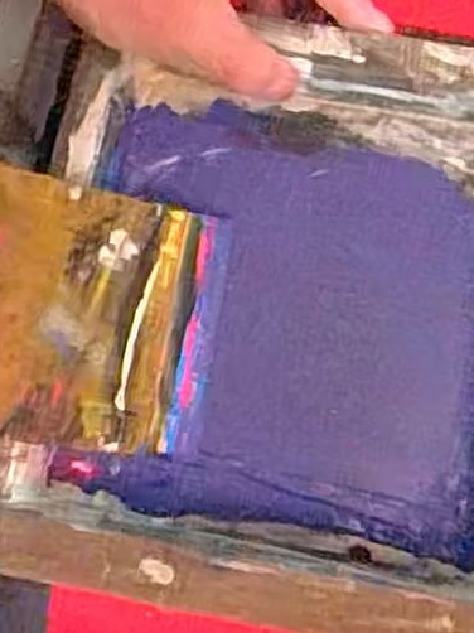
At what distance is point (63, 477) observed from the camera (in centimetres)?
41.2

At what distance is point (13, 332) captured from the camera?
366mm

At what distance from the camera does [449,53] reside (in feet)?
1.198

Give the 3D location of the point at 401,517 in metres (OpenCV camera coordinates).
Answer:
(0.070, 0.083, 0.390)

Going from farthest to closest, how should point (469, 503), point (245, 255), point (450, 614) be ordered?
point (245, 255)
point (469, 503)
point (450, 614)

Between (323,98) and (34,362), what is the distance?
0.175 m

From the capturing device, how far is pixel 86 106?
0.391 m

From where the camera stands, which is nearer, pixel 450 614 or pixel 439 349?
pixel 450 614

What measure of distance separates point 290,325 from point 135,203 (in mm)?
92

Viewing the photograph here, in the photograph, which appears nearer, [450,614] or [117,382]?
[450,614]

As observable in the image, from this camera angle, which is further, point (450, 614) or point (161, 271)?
point (161, 271)

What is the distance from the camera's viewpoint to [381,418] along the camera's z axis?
1.330 ft

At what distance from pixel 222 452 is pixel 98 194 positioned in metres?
0.124

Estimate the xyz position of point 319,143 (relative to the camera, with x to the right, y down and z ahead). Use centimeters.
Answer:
(3.9, -8.2, 41.9)

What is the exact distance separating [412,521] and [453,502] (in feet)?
0.061

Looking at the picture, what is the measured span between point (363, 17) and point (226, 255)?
5.07 inches

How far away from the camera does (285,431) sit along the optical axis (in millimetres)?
409

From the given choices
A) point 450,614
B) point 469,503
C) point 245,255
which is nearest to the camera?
point 450,614

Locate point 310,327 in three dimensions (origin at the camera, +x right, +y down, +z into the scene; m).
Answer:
(0.034, 0.005, 0.418)

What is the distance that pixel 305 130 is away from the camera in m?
0.420

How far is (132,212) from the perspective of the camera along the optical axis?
15.12 inches

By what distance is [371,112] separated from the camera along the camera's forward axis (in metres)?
0.412

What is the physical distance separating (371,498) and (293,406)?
5.2 centimetres
